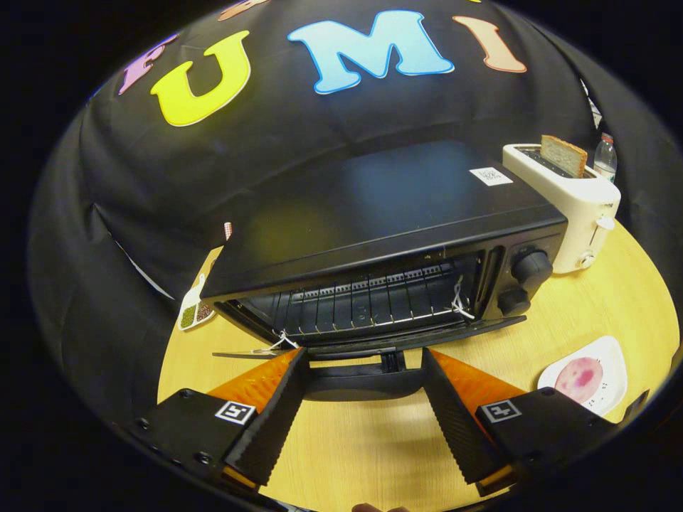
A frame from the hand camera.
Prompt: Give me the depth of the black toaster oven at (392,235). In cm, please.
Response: 15.6

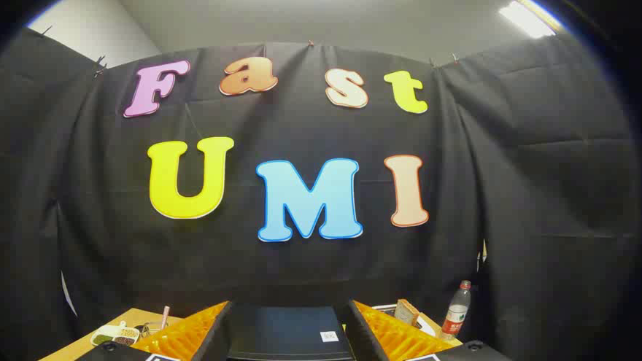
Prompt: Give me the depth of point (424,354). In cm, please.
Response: 6.2

